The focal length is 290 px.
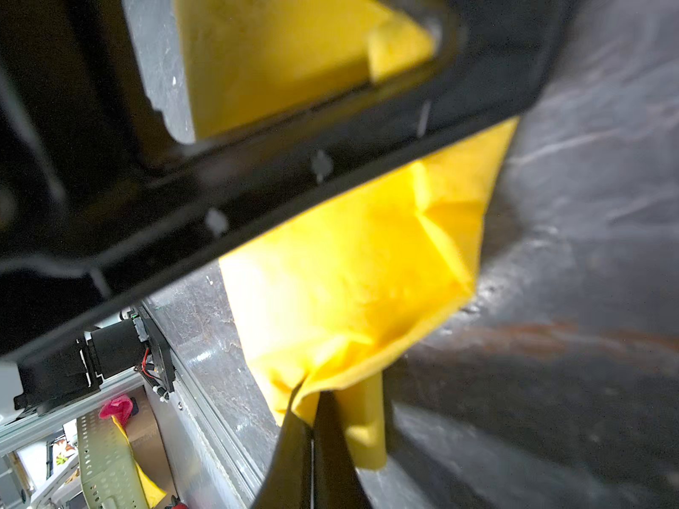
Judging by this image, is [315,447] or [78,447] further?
[78,447]

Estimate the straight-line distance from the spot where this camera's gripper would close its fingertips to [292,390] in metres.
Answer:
0.009

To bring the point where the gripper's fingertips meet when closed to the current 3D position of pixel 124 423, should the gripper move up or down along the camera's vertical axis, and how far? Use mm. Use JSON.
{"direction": "down", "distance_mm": 307}

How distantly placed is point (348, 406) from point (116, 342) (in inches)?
15.58

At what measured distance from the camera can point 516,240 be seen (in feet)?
0.173

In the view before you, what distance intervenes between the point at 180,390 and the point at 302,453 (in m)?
0.332

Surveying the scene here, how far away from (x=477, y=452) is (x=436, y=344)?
0.080ft

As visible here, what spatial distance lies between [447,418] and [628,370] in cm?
3.7

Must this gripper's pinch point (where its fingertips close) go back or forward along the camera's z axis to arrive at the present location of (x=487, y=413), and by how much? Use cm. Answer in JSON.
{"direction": "back", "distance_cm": 3.0}

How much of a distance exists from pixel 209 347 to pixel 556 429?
20.0 centimetres

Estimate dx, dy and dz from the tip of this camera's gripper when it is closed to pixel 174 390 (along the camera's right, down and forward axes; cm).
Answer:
(-19.8, 11.3, 24.9)

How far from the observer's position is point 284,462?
65 millimetres

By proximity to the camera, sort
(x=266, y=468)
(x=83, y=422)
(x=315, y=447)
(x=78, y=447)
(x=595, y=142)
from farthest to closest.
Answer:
1. (x=83, y=422)
2. (x=78, y=447)
3. (x=266, y=468)
4. (x=315, y=447)
5. (x=595, y=142)

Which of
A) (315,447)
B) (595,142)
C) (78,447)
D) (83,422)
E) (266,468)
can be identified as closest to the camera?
(595,142)

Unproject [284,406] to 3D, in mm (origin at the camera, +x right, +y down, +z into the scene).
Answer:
(-19, 48, 98)

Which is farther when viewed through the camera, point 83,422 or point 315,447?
point 83,422

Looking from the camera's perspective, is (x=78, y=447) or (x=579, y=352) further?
(x=78, y=447)

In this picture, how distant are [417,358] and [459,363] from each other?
1.1 cm

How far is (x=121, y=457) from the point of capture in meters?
0.552

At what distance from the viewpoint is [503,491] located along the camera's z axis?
0.222ft

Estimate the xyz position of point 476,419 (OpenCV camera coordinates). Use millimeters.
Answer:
(30, 34, 68)

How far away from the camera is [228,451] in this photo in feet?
0.761

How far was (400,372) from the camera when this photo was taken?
0.079 meters

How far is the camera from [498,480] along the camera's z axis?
68 millimetres

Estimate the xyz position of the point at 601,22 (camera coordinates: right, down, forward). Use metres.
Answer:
(0.034, -0.028, 0.039)

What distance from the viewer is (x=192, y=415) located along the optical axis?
0.300 meters

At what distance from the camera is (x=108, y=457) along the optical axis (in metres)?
0.549
